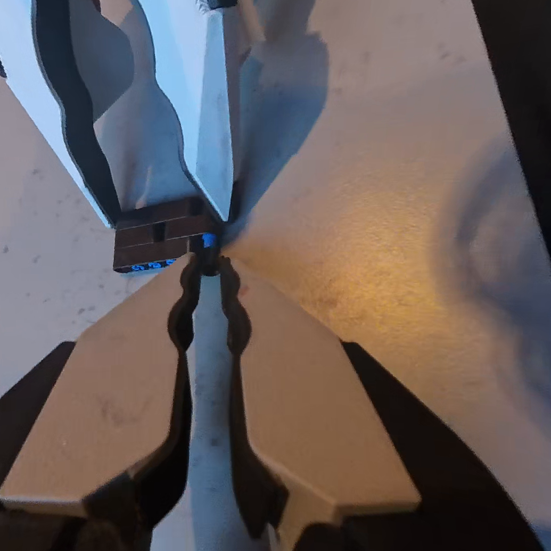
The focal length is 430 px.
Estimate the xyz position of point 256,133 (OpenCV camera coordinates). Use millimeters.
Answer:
(-9, -53, 166)

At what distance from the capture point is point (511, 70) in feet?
0.746

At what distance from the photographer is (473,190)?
0.135m

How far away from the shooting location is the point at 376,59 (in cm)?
15.7

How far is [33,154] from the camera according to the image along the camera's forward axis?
210 mm

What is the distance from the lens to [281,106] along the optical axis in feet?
0.543

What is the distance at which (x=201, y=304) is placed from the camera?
0.154 metres

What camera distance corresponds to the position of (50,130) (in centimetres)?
14.7

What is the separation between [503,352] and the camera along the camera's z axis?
12.1 centimetres

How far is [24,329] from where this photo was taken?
181 mm
